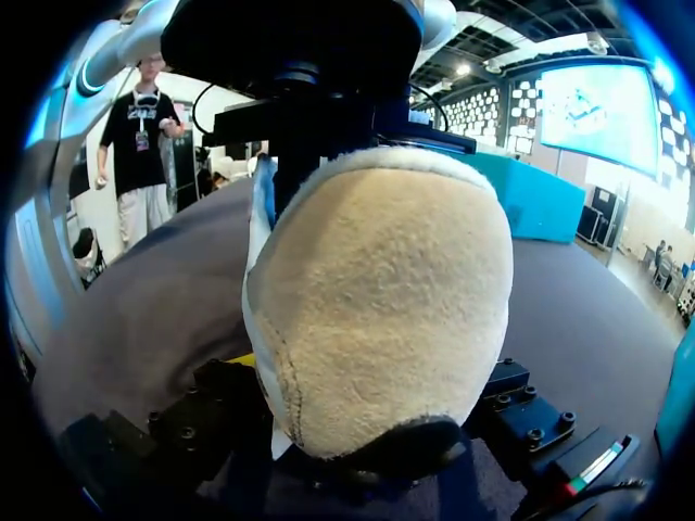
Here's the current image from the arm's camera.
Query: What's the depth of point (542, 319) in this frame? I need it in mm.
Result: Around 170 mm.
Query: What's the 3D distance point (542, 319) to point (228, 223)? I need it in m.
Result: It's about 0.453 m.
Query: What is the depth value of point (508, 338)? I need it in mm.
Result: Somewhere near 153 mm.
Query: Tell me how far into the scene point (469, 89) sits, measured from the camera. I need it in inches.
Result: It's roughly 174.0 in from the lens.
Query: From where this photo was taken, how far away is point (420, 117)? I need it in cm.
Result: Depth: 8.9 cm.
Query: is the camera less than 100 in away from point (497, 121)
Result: No
